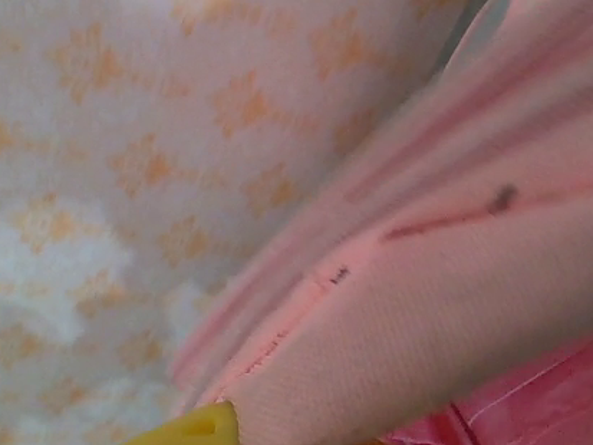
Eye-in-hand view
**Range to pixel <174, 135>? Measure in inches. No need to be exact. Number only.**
18

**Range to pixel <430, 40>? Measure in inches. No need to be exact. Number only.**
19

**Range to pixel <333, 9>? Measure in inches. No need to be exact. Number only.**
17

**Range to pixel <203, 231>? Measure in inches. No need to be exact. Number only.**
20

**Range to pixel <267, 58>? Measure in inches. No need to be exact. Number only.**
17

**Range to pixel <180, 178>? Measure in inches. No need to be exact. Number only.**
19

